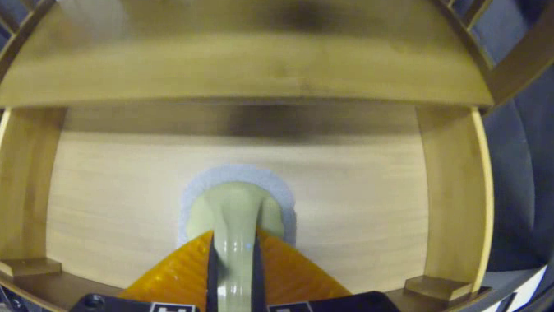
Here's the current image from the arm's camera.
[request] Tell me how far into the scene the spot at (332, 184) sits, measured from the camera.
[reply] 0.293 meters from the camera.
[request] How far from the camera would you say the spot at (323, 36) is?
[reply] That's 0.204 meters.
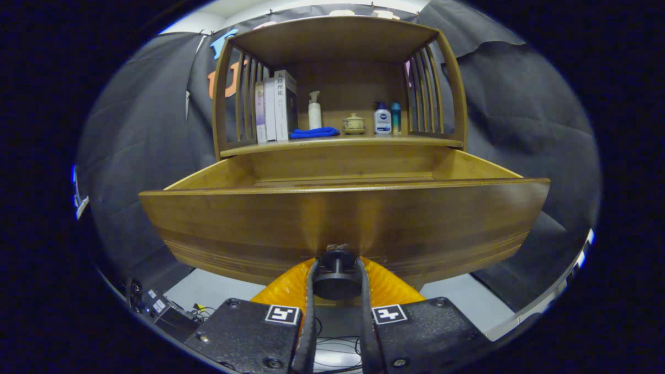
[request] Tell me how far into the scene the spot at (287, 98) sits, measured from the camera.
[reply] 0.478 meters from the camera.
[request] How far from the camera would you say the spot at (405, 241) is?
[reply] That's 0.130 meters.
